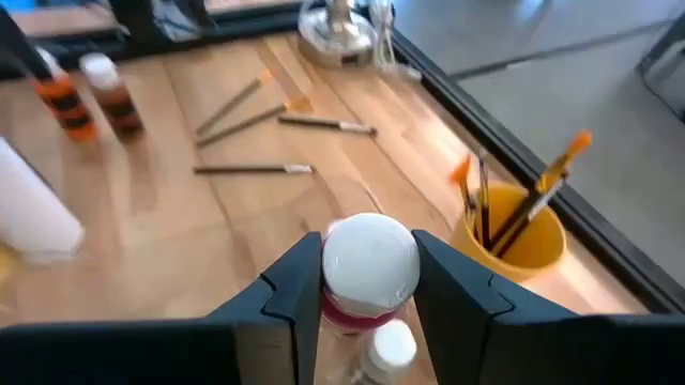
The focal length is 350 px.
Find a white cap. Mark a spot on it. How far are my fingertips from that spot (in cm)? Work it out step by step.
Where the fingertips would meet: pixel (374, 249), depth ≈ 10.9 cm
White cap: pixel (99, 68), depth ≈ 35.1 cm
Ahead = object depth - fingertip depth = 35.1 - 10.9 = 24.2 cm
Right of the fingertips ≈ -25.7 cm
Down from the fingertips ≈ -14.2 cm
Total distance = sqrt(ahead^2 + right^2 + down^2) = sqrt(24.2^2 + (-25.7)^2 + (-14.2)^2) = 38.0 cm
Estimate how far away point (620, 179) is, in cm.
172.0
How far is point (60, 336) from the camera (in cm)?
3.4
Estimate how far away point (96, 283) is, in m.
0.314
